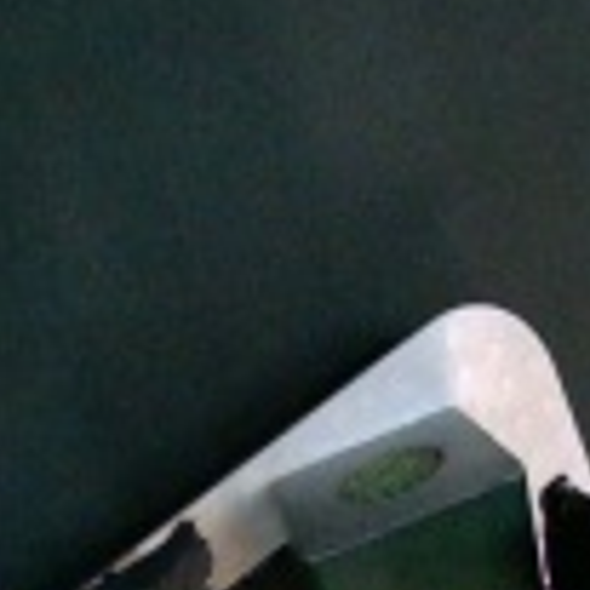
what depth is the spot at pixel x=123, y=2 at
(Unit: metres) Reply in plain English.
Along the camera's viewing axis, the spot at pixel x=123, y=2 is 0.207 metres out.
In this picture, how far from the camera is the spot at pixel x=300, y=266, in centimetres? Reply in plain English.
Along the camera's viewing axis, the spot at pixel x=300, y=266 is 21.4 centimetres out.
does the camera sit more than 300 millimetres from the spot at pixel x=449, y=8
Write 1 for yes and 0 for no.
0
